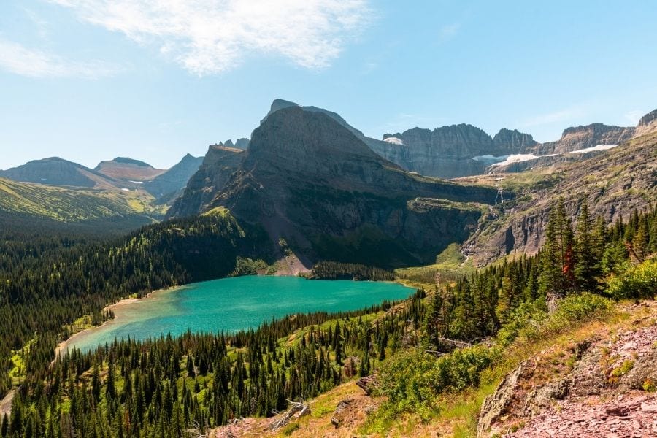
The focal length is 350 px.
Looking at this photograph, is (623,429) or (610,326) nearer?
(623,429)

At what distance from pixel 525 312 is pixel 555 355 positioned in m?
45.8

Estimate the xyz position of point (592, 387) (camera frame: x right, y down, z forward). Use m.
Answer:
(12.91, 8.23, 17.34)

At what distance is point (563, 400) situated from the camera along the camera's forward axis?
17594mm

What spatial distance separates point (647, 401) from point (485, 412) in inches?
364

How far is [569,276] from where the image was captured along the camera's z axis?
68250 millimetres

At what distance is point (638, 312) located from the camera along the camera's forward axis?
27031 millimetres

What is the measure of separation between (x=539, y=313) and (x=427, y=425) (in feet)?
110

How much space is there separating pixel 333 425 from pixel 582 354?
26791 mm

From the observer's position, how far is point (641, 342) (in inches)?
685

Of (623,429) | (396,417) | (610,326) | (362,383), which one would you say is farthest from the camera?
(362,383)

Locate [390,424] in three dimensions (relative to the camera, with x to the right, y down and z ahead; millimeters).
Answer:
(5360, 17855, 30812)

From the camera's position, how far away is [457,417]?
25062 mm

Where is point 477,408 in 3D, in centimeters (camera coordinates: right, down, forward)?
(1048, 1330, 2489)

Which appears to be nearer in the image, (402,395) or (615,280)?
(402,395)

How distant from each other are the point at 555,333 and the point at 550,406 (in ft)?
47.9

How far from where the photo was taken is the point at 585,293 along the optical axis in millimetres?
52812

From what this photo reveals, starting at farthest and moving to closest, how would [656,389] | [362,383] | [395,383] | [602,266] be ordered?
[602,266] → [362,383] → [395,383] → [656,389]

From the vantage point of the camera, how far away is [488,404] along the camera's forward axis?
21219mm

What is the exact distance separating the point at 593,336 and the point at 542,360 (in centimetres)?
337

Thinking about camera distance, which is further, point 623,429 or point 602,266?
point 602,266

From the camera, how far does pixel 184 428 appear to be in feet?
254

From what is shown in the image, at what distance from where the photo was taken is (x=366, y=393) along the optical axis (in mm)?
45688
